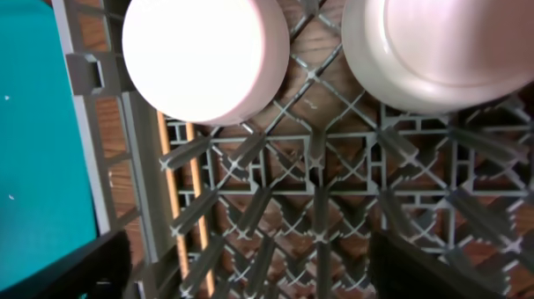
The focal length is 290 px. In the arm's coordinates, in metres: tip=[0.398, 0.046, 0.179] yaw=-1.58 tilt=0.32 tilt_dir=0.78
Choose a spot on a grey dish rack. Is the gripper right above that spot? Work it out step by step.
Grey dish rack: pixel (323, 149)
Where the gripper would land: (293, 140)
Offset right in the image ≈ 0.026 m
Offset up in the image ≈ -0.006 m
Image right, in the arm's axes = (cos(yaw), sin(yaw)) = (cos(-1.58), sin(-1.58)) = (-0.009, -1.000)
Image up, in the arm's axes = (-sin(yaw), cos(yaw)) = (1.000, -0.009)
Move = offset right × image right + offset up × image up = 0.026 × (-0.009, -1.000) + (-0.006) × (1.000, -0.009) = (-0.006, -0.026) m
Goal = tip + move = (0.398, 0.046) + (-0.006, -0.026) = (0.392, 0.020) m
Distance to move = √((-0.006)² + (-0.026)²) = 0.027 m
Lined up (within 0.02 m)? 0.027 ≥ 0.02, so no
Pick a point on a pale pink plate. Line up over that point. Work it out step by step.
Pale pink plate: pixel (436, 40)
Where the gripper would land: (293, 140)
Offset right in the image ≈ 0.077 m
Offset up in the image ≈ 0.075 m
Image right, in the arm's axes = (cos(yaw), sin(yaw)) = (cos(-1.58), sin(-1.58)) = (-0.009, -1.000)
Image up, in the arm's axes = (-sin(yaw), cos(yaw)) = (1.000, -0.009)
Move = offset right × image right + offset up × image up = 0.077 × (-0.009, -1.000) + 0.075 × (1.000, -0.009) = (0.074, -0.078) m
Goal = tip + move = (0.398, 0.046) + (0.074, -0.078) = (0.472, -0.032) m
Distance to move = √(0.074² + (-0.078)²) = 0.108 m
Lined up already (within 0.02 m)? 0.108 ≥ 0.02, so no
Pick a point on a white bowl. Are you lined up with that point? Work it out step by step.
White bowl: pixel (204, 47)
Where the gripper would land: (293, 140)
Offset right in the image ≈ -0.051 m
Offset up in the image ≈ 0.073 m
Image right, in the arm's axes = (cos(yaw), sin(yaw)) = (cos(-1.58), sin(-1.58)) = (-0.009, -1.000)
Image up, in the arm's axes = (-sin(yaw), cos(yaw)) = (1.000, -0.009)
Move = offset right × image right + offset up × image up = -0.051 × (-0.009, -1.000) + 0.073 × (1.000, -0.009) = (0.073, 0.050) m
Goal = tip + move = (0.398, 0.046) + (0.073, 0.050) = (0.471, 0.096) m
Distance to move = √(0.073² + 0.050²) = 0.088 m
Lined up (within 0.02 m)? 0.088 ≥ 0.02, so no
